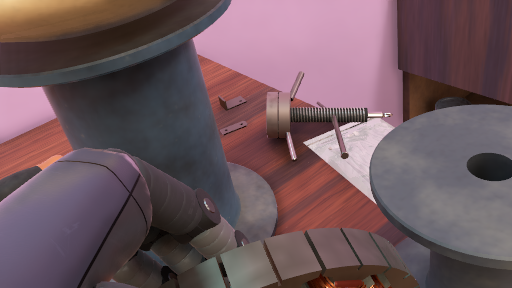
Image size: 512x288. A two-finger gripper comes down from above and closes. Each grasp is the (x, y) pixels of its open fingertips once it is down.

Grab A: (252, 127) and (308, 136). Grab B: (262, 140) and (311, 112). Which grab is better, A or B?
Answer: A

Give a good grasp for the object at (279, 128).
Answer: [[256, 137], [305, 131]]

